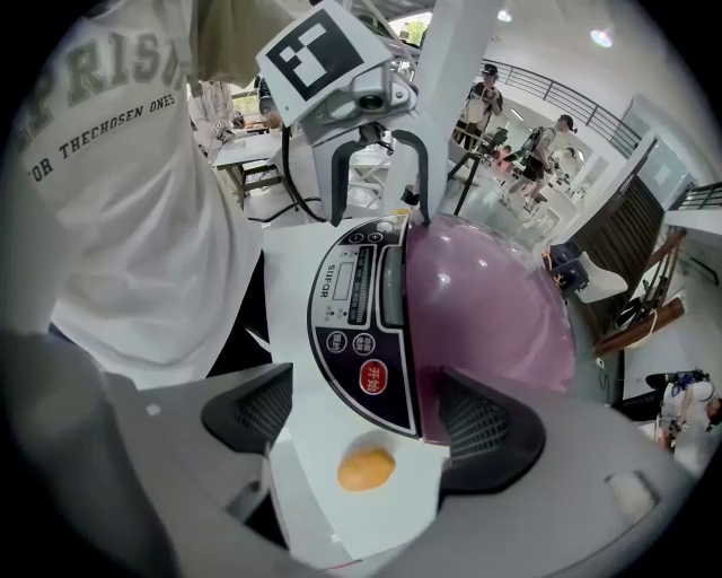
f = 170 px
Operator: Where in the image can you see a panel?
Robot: [354, 329]
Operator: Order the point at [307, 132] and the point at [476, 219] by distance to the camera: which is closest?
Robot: the point at [307, 132]
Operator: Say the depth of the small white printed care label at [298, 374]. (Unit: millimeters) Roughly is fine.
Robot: no small white printed care label in this image
